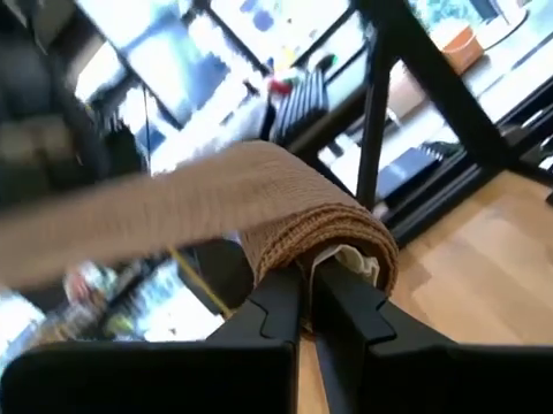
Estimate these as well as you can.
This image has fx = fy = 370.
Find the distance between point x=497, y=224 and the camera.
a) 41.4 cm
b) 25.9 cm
a)

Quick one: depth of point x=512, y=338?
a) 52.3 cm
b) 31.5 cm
b)

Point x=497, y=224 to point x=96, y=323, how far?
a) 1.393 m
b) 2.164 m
b)

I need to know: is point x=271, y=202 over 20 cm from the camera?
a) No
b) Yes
a)

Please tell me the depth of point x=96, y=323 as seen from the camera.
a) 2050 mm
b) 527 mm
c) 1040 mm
a)

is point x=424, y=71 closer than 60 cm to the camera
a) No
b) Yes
b)

